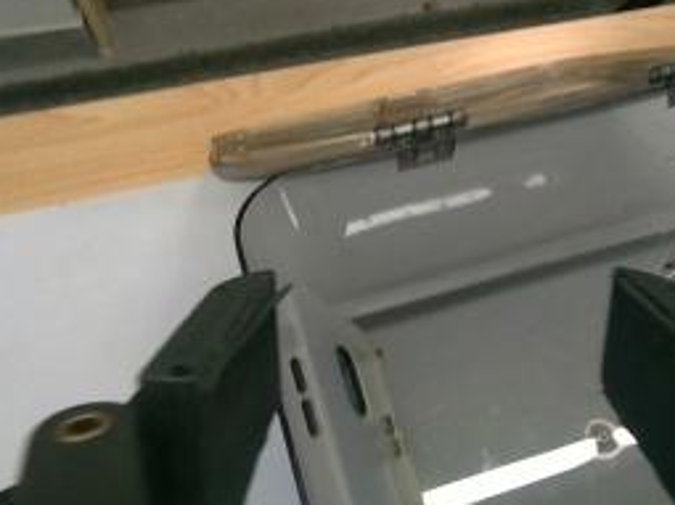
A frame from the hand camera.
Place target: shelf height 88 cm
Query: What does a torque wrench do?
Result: It tightens a bolt or nut to a chosen torque.
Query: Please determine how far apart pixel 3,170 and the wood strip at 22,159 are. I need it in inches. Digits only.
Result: 0.4
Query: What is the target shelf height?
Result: The target shelf height is 88 cm.
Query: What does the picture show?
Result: Two dark gripper fingers are over an open grey plastic container with a translucent hinged lid, on a white surface with a wooden edge.
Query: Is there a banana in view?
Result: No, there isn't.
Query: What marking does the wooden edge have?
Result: It has a light wood grain pattern.
